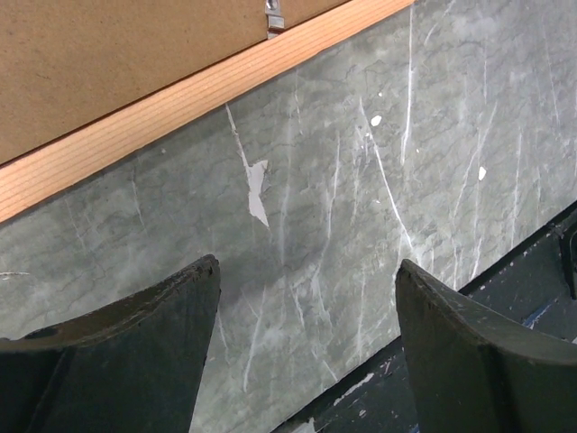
Operator: What's the depth of the spot at pixel (408,57) in this frame? A rough figure will do. Write numbers in words.
Robot: Twenty-three centimetres
Operator: Depth estimate for the small metal clip at (274,20), please. A rough figure will do. Write numbers in words.
Robot: Seventeen centimetres
Operator: I want the one farther from the camera, the spot at pixel (559,410) or the spot at pixel (286,256).
Robot: The spot at pixel (286,256)
Operator: Please tell me the depth of the spot at pixel (59,18) as seen from the camera. A rough figure will do. Write numbers in words.
Robot: Fourteen centimetres
